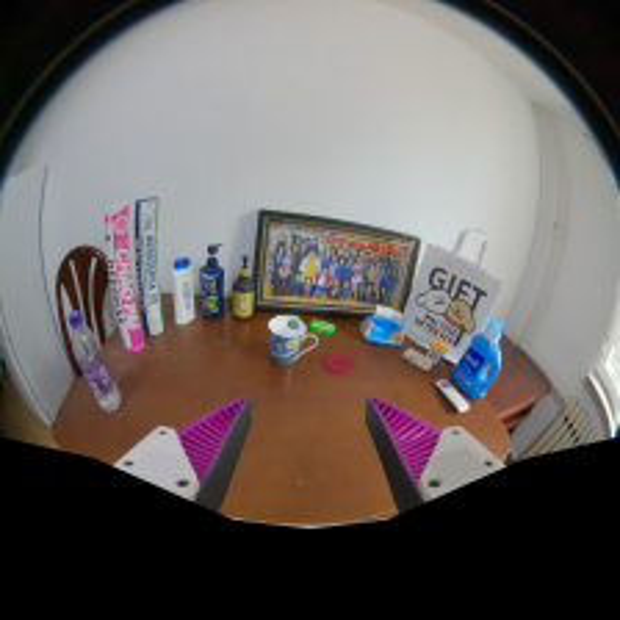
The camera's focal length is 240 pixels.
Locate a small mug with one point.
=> (289,339)
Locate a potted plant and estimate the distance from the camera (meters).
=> Can't see any potted plant
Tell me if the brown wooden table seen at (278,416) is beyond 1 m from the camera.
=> Nope
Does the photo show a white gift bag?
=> Yep
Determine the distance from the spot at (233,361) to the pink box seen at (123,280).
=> 0.353 m
